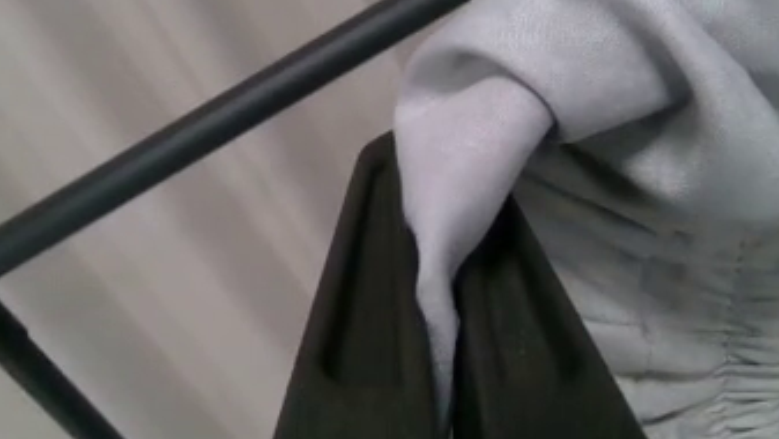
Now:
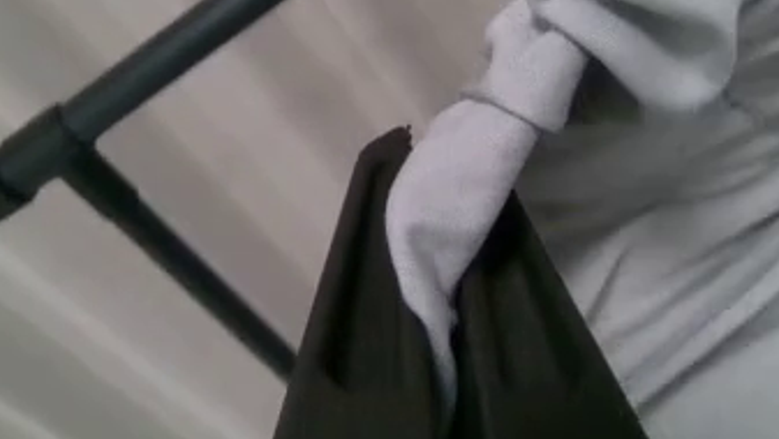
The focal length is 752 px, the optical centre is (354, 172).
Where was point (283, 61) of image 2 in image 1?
[186, 180]
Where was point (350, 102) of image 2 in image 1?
[249, 224]
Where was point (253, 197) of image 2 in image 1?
[144, 312]
